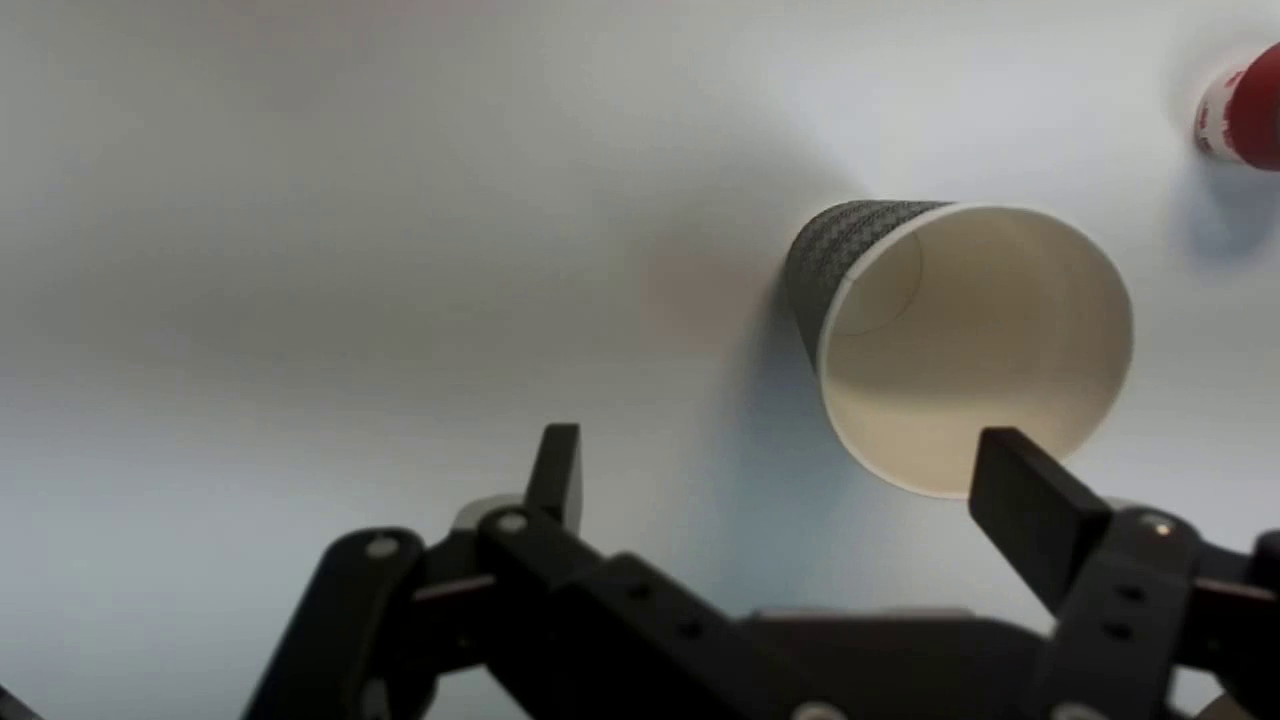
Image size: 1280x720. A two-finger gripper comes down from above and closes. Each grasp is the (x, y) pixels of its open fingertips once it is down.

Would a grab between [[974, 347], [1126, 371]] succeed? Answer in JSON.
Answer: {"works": true}

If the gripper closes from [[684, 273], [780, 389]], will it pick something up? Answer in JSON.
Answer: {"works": false, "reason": "finger_hits_object"}

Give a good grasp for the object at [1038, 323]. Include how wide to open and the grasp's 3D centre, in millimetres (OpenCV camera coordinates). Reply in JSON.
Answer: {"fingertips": [[1000, 441], [1031, 164]], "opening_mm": 89, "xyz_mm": [116, -16, 229]}

